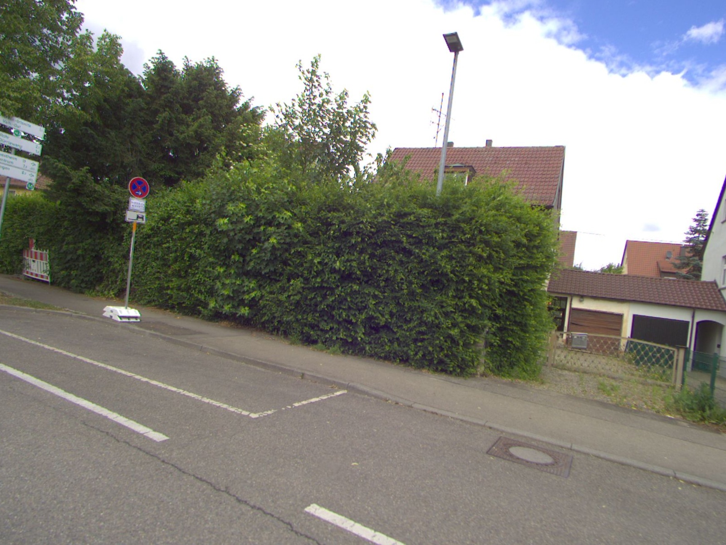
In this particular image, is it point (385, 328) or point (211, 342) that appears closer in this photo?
point (211, 342)

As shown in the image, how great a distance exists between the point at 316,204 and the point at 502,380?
4856mm

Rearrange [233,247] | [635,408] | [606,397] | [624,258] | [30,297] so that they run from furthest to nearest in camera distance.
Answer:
[624,258] > [30,297] > [233,247] > [606,397] > [635,408]

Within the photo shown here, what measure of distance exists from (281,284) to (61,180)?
6597mm

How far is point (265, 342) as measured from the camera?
9084mm

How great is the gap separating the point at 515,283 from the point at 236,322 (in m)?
6.54

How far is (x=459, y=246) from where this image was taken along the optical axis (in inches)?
315

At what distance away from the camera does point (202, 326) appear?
10081mm

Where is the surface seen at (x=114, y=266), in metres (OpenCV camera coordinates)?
(-7.01, -0.15, 12.72)

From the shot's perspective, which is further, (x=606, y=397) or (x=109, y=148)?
(x=109, y=148)

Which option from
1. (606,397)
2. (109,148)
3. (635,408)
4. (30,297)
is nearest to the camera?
(635,408)

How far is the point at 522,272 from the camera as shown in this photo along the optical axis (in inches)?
357

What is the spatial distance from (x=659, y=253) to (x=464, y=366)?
188 ft

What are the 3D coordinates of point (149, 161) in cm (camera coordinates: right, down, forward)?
(-668, -333, 1417)

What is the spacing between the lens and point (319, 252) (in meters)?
9.02

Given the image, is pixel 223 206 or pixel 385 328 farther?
pixel 223 206

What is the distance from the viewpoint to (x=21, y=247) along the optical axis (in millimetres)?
14902

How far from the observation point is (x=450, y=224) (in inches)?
319

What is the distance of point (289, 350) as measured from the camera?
8.55 m

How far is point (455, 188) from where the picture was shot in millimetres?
8221

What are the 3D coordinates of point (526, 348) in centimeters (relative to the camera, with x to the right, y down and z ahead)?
(327, 146, 889)

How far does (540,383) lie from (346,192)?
5247 mm

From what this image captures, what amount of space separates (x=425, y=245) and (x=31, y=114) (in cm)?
1177
